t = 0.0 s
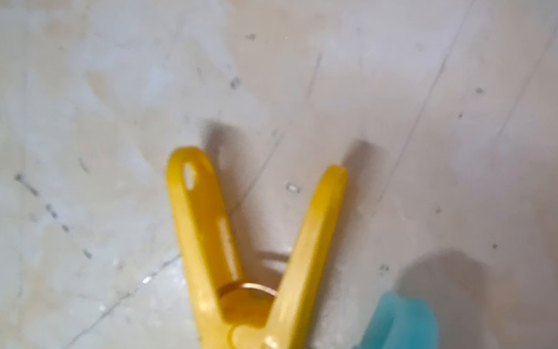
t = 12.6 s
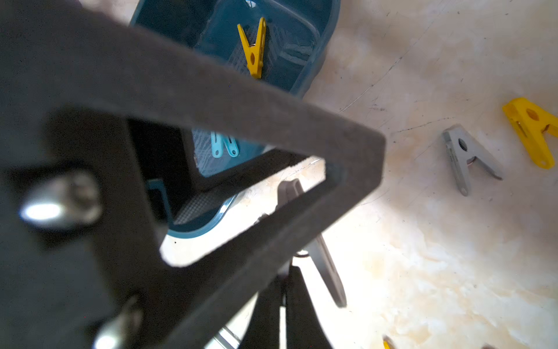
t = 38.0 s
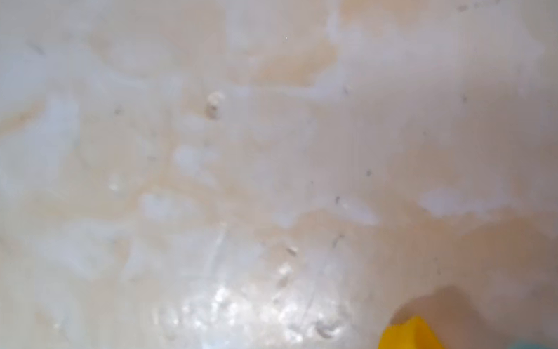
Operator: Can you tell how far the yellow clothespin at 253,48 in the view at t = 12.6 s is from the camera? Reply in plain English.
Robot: The depth of the yellow clothespin at 253,48 in the view at t = 12.6 s is 20.1 cm.
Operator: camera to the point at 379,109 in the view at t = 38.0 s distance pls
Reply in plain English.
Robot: The point at 379,109 in the view at t = 38.0 s lies at roughly 8.4 cm from the camera.
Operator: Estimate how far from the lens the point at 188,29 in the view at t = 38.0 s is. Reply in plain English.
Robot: The estimated depth of the point at 188,29 in the view at t = 38.0 s from the camera is 9.5 cm.
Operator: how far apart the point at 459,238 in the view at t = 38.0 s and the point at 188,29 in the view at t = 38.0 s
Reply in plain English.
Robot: Straight-line distance, the point at 459,238 in the view at t = 38.0 s to the point at 188,29 in the view at t = 38.0 s: 6.0 cm.
